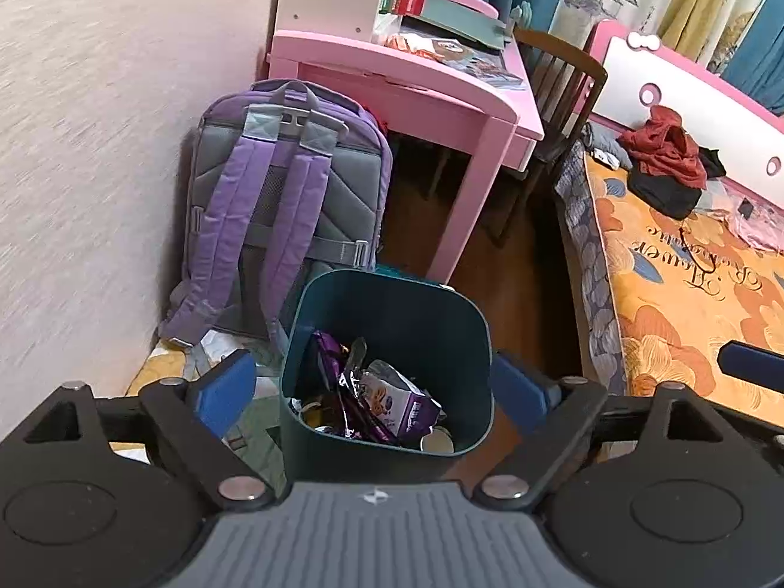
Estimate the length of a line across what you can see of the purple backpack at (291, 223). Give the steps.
Actual size ≈ 29.4 cm
Endpoints: (186, 203), (378, 241)
Apparent size = sqrt((378 - 186)^2 + (241 - 203)^2) = 196 px
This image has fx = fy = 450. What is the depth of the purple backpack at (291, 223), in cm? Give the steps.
Distance from the camera = focal length * actual size / apparent size = 450 * 29.4 / 196 = 67.5 cm
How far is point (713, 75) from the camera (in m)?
1.442
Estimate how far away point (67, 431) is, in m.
0.076
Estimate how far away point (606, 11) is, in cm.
148.5
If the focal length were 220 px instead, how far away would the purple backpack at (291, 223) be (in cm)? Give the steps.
Distance from the camera = focal length * actual size / apparent size = 220 * 29.4 / 196 = 33.0 cm
